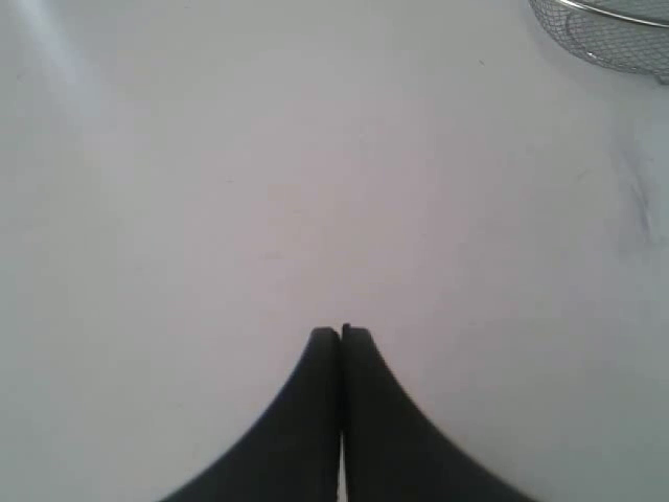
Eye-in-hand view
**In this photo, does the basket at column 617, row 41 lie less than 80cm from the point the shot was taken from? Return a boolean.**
True

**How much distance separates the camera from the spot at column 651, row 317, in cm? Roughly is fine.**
24cm

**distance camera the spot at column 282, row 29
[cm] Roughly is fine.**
43cm

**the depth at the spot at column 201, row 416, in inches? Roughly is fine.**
9in

